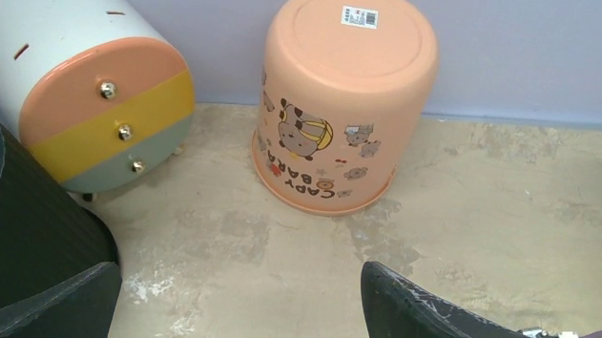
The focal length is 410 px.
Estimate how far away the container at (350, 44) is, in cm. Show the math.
True size ≈ 19.7 cm
Opposite edges: (262, 73), (415, 124)
Size in pixels = √((415 - 262)² + (124 - 73)²) = 161 px
Distance from the camera = focal length × true size / size in pixels = 410 × 19.7 / 161 = 50.2 cm
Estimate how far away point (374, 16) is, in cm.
49.1
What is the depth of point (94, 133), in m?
0.505
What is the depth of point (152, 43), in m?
0.474
